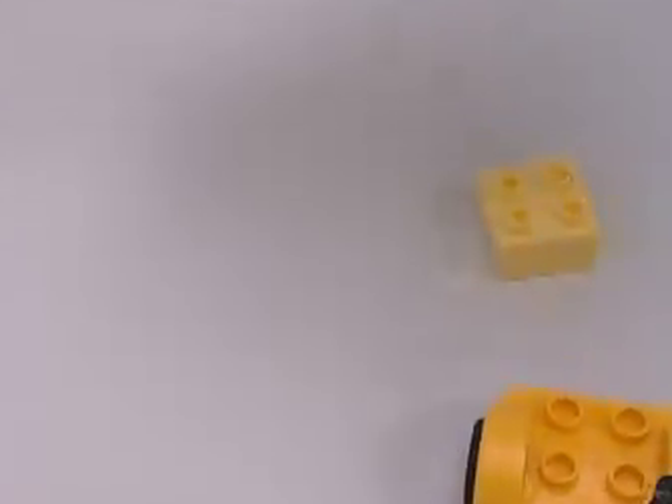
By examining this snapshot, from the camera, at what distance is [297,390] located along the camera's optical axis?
0.260 m

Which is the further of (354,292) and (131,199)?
(131,199)

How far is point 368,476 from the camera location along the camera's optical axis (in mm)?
238

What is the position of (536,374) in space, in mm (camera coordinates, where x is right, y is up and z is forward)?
(62, -38, 251)

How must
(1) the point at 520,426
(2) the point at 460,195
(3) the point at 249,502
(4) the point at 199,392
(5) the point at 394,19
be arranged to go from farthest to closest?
(5) the point at 394,19 > (2) the point at 460,195 > (4) the point at 199,392 > (3) the point at 249,502 > (1) the point at 520,426

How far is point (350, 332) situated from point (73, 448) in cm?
10.2

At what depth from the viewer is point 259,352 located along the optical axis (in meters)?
0.272

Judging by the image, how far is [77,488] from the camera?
0.248m

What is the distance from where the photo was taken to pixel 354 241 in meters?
0.297

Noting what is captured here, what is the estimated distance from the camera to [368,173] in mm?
319

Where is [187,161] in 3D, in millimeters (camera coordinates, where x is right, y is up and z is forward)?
(-66, 40, 341)

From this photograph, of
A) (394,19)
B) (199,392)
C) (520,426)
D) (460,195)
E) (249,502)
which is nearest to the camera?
(520,426)

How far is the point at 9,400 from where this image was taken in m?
0.274

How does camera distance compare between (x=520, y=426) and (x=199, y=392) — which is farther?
(x=199, y=392)

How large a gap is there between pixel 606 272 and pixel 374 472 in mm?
104

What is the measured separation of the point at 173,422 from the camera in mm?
258

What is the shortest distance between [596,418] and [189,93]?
24.1cm

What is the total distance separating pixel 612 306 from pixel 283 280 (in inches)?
4.41

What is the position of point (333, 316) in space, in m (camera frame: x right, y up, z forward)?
(-0.001, -0.022, 0.277)

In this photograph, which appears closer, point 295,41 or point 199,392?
point 199,392

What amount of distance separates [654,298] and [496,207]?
0.188ft

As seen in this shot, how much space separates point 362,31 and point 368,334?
17.4 centimetres

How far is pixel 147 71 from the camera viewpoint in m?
0.389
